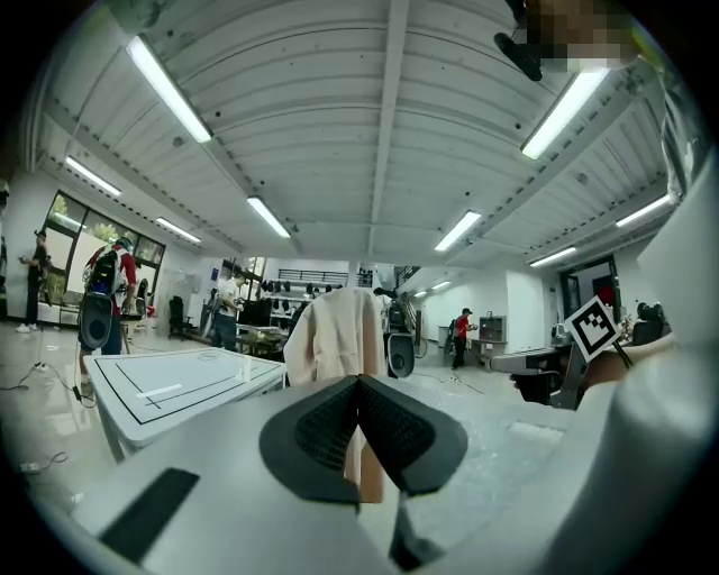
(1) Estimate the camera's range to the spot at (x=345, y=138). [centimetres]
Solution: 147.1
